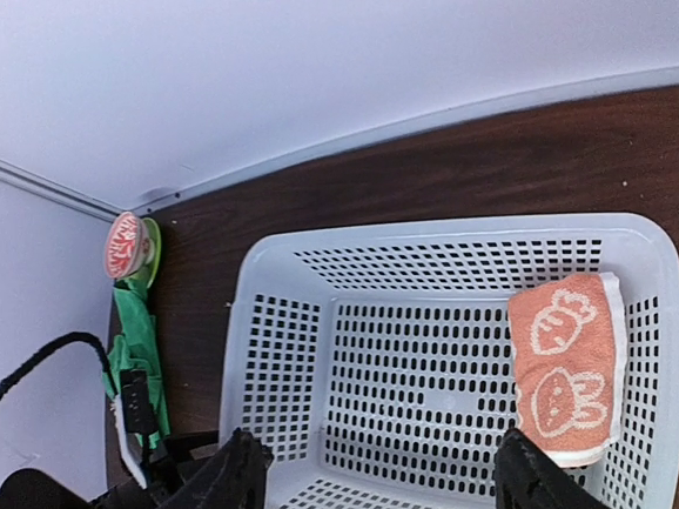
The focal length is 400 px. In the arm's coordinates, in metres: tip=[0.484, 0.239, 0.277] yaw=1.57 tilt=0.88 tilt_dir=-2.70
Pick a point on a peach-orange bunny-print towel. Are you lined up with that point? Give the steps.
Peach-orange bunny-print towel: at (567, 323)
Spot straight below the gripper: (513, 399)
Error right in the image ≈ 0.049 m
Error up in the image ≈ 0.050 m
Image right, in the arm's axes = (cos(yaw), sin(yaw)) = (cos(1.57), sin(1.57)) = (0.001, 1.000)
Image up, in the arm's axes = (-sin(yaw), cos(yaw)) = (-1.000, 0.001)
Move = error right * image right + error up * image up = 0.049 * (0.001, 1.000) + 0.050 * (-1.000, 0.001) = (-0.050, 0.049) m
New position = tip + move = (0.484, 0.239) + (-0.050, 0.049) = (0.434, 0.288) m
Distance to move = sqrt((-0.050)^2 + 0.049^2) = 0.070 m
Lined up (within 0.02 m)? 0.070 >= 0.02, so no
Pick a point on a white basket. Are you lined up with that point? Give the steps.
White basket: at (369, 356)
Spot straight below the gripper: (513, 399)
Error right in the image ≈ -0.141 m
Error up in the image ≈ 0.047 m
Image right, in the arm's axes = (cos(yaw), sin(yaw)) = (cos(1.57), sin(1.57)) = (0.001, 1.000)
Image up, in the arm's axes = (-sin(yaw), cos(yaw)) = (-1.000, 0.001)
Move = error right * image right + error up * image up = -0.141 * (0.001, 1.000) + 0.047 * (-1.000, 0.001) = (-0.047, -0.141) m
New position = tip + move = (0.484, 0.239) + (-0.047, -0.141) = (0.437, 0.098) m
Distance to move = sqrt((-0.047)^2 + (-0.141)^2) = 0.149 m
Lined up (within 0.02 m)? 0.149 >= 0.02, so no
